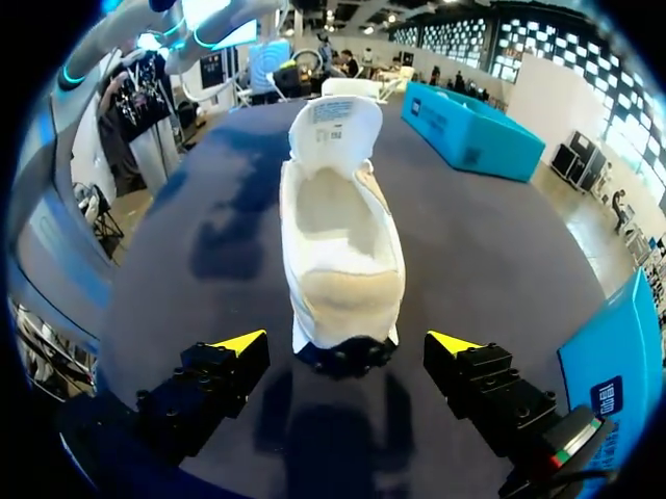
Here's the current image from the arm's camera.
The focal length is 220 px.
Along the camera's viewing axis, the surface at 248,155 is 0.397 meters out.
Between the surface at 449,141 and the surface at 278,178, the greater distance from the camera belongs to the surface at 449,141.
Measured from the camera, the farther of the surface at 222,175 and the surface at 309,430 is the surface at 222,175.
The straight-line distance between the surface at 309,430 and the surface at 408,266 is 0.201 meters.
